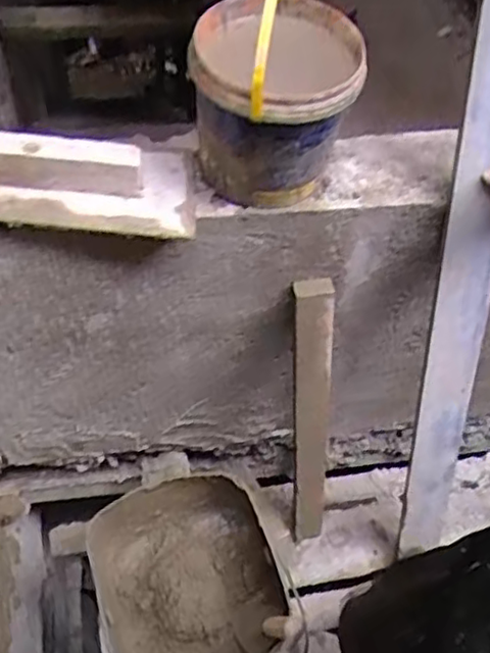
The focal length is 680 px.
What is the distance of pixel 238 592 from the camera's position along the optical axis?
1.260 m

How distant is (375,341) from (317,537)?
460mm

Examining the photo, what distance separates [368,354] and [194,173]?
524 millimetres

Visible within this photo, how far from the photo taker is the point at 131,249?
35.21 inches

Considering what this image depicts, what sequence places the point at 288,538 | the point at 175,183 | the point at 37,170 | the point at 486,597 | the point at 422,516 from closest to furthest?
the point at 486,597 < the point at 37,170 < the point at 175,183 < the point at 422,516 < the point at 288,538

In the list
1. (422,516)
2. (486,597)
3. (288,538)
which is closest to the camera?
(486,597)

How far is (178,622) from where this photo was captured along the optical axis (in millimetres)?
1220

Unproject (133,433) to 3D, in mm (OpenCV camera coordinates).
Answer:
(-225, 215, 1360)

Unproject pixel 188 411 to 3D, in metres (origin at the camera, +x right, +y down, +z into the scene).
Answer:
(-0.111, 0.167, 1.327)

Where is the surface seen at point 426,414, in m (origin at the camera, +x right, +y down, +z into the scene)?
(0.298, 0.145, 1.123)

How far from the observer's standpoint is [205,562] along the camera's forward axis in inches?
49.09

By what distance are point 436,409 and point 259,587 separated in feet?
1.541

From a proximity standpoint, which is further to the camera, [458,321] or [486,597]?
[458,321]

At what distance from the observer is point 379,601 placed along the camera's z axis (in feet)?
2.361

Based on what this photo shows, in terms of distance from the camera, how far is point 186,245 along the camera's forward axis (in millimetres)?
913

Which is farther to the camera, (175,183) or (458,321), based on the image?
(458,321)

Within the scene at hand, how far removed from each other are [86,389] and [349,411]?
57.1 centimetres

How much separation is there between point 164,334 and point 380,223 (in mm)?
380

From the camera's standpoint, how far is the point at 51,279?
0.926 m

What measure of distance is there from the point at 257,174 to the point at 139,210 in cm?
15.6

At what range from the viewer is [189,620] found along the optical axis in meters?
1.190

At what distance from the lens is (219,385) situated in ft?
4.131

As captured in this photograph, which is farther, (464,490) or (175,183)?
(464,490)
